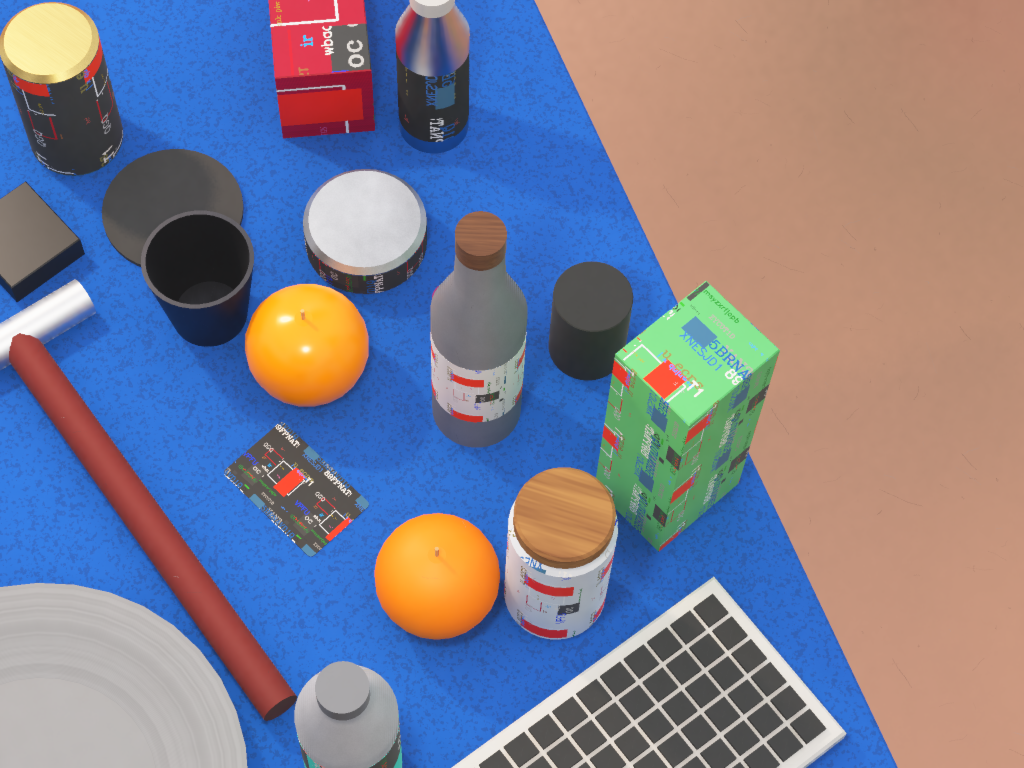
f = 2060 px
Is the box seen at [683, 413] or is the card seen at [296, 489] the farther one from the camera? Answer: card
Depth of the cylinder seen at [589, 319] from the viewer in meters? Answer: 1.34
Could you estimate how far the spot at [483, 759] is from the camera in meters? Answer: 1.27
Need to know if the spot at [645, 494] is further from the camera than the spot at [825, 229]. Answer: No
